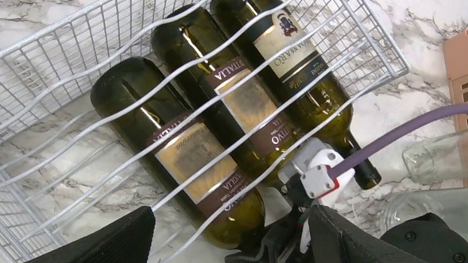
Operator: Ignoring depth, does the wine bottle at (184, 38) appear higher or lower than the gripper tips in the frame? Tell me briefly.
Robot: In the frame, the wine bottle at (184, 38) appears higher than the gripper tips.
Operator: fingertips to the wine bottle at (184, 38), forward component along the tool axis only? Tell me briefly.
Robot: Estimated 9.2 in.
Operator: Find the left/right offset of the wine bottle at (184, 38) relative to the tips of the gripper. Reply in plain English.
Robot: Roughly 2.1 in to the left for the wine bottle at (184, 38).
